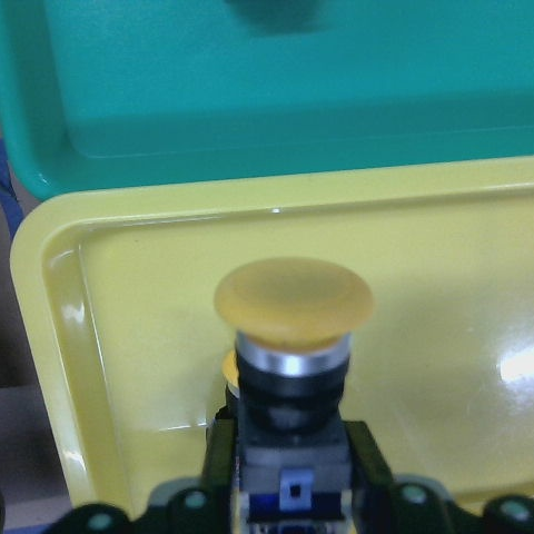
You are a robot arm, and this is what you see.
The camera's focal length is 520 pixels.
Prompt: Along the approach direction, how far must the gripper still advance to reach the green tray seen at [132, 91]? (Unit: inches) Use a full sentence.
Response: The forward offset of the green tray seen at [132, 91] from the gripper's fingertips along the gripper's axis is 3.5 inches.

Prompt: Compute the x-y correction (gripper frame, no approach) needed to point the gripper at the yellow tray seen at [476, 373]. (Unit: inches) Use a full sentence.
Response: The sideways and vertical offset from the gripper's axis to the yellow tray seen at [476, 373] is 4.9 inches to the right and 0.9 inches down.

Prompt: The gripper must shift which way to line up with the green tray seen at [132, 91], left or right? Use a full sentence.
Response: The lateral correction needed for the green tray seen at [132, 91] is to the left.

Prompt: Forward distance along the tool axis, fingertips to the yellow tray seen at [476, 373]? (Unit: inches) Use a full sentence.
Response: The remaining forward travel before the fingers are even with the yellow tray seen at [476, 373] is 5.9 inches.

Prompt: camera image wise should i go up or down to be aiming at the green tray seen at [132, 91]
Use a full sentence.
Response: From the wrist cam's viewpoint, getting the tool on the green tray seen at [132, 91] means going up.

